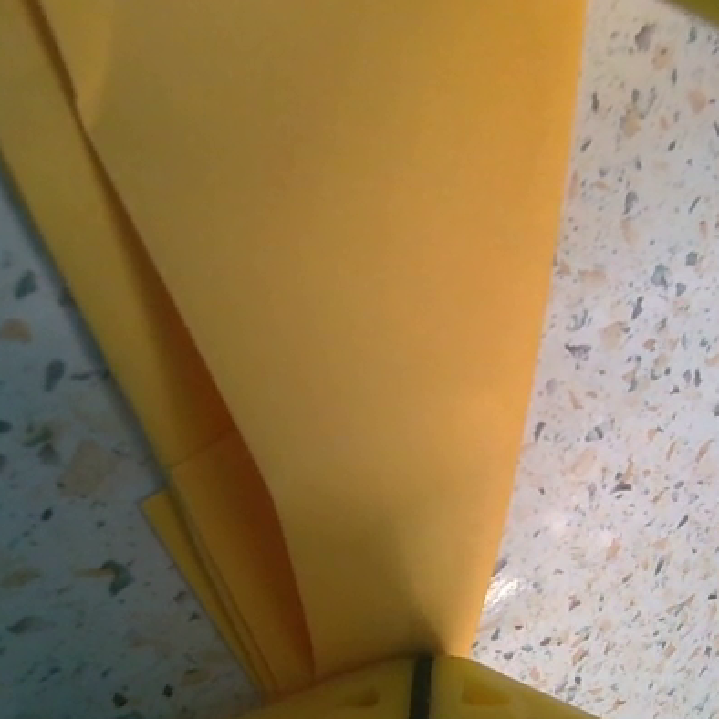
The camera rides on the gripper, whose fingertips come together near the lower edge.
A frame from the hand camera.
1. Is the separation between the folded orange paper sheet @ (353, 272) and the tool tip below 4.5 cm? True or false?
false
